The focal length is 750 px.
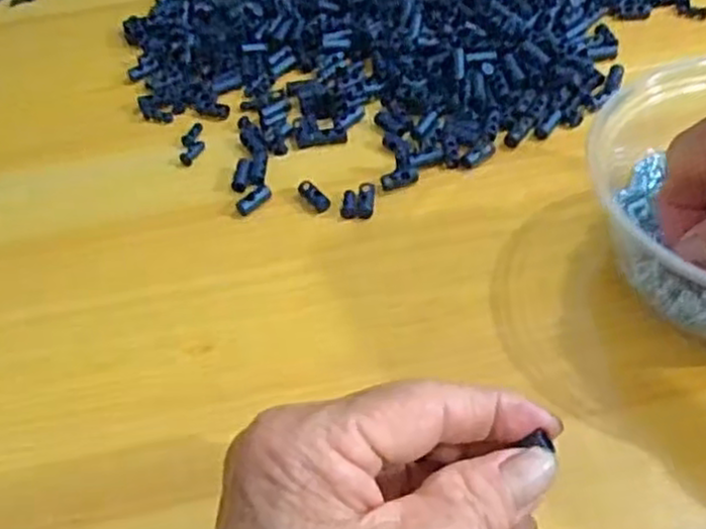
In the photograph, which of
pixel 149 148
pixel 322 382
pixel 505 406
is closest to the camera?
pixel 505 406

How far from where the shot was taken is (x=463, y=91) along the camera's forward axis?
40.1 centimetres

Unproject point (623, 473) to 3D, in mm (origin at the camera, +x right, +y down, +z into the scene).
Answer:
(98, 76, 272)

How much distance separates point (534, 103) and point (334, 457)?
267 mm

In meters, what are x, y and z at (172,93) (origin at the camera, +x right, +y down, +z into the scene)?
(-0.102, -0.097, 0.425)

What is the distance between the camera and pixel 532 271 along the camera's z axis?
33.1 centimetres

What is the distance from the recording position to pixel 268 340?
0.322 meters

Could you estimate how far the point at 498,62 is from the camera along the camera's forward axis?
0.408 meters

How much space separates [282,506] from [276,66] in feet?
1.008

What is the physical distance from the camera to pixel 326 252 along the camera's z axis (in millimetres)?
349

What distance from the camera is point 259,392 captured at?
0.306 metres

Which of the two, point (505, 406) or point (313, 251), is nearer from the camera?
point (505, 406)

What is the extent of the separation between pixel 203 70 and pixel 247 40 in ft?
0.108

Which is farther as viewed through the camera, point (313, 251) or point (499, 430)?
point (313, 251)

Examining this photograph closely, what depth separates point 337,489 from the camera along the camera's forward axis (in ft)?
0.615

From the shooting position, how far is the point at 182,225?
14.47 inches

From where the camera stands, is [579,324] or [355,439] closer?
[355,439]

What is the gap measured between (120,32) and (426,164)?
228mm

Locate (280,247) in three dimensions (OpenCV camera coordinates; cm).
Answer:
(-3.4, -0.8, 35.3)

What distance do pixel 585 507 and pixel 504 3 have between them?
0.293 meters

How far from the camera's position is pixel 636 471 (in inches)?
10.67

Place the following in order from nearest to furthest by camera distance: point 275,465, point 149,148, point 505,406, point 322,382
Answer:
point 275,465
point 505,406
point 322,382
point 149,148

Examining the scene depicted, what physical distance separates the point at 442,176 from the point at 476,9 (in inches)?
4.92
